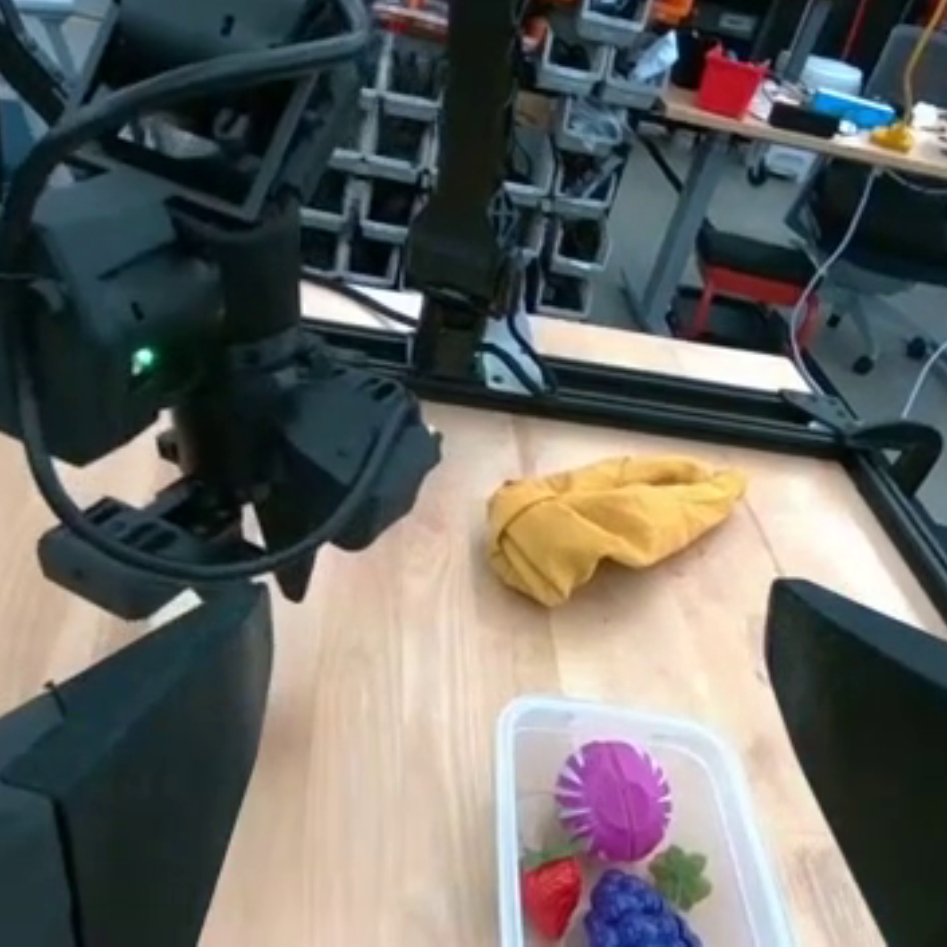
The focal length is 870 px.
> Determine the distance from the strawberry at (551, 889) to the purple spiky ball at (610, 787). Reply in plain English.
In the real scene, the strawberry at (551, 889) and the purple spiky ball at (610, 787) are separated by 5.5 centimetres, point to point.
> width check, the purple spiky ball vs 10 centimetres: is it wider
nope
